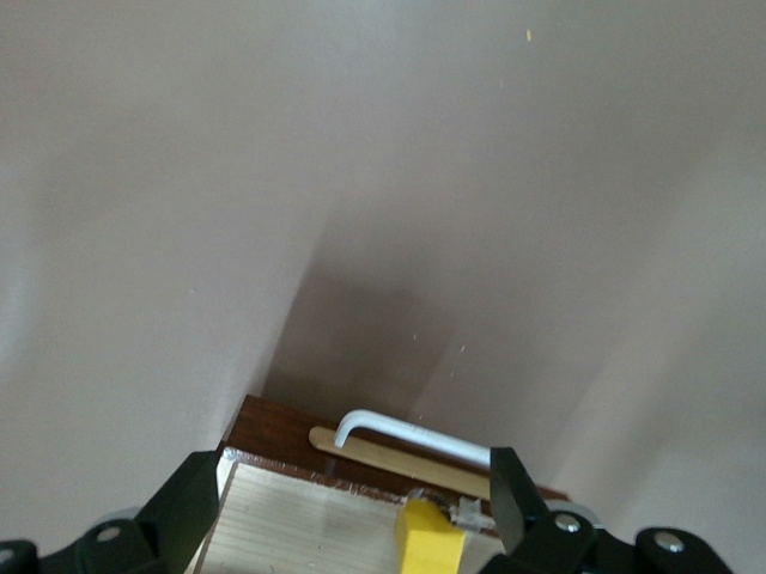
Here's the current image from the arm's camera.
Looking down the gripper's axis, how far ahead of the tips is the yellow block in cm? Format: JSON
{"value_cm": 19.6}

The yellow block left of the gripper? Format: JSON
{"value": false}

